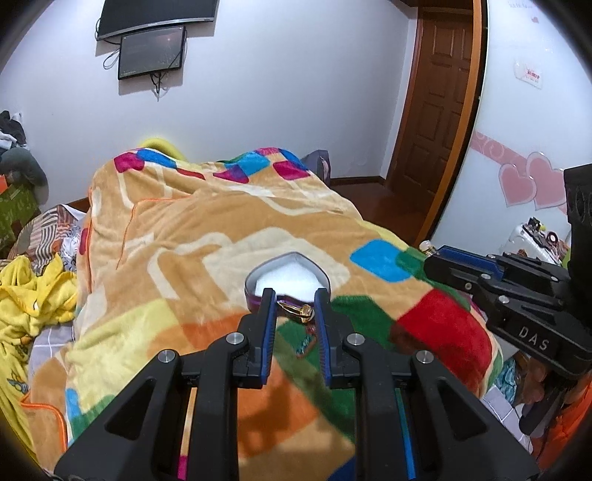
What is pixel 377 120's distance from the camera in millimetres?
1812

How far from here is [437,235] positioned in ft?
3.837

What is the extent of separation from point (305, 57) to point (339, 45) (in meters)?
0.322

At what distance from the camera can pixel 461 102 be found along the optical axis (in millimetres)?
1175

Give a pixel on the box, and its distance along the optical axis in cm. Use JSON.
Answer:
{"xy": [287, 276], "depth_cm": 29.2}

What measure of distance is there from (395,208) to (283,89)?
136.1 centimetres

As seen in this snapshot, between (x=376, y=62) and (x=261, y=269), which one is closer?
(x=261, y=269)

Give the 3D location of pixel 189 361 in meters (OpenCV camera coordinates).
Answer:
(-0.038, 0.044, 0.066)

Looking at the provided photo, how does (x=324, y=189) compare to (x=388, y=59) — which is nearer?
(x=324, y=189)

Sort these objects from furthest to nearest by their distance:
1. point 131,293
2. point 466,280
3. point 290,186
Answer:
point 290,186
point 131,293
point 466,280

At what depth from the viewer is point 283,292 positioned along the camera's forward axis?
26.6cm

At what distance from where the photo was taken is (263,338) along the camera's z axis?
0.080 m

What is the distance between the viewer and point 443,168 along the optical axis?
5.040 feet

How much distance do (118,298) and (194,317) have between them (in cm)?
14.3

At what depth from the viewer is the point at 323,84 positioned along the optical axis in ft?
4.593

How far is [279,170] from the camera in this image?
0.781 meters

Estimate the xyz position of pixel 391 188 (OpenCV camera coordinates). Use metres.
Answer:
(0.972, -0.513, 2.155)

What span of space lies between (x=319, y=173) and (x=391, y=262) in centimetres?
128.2
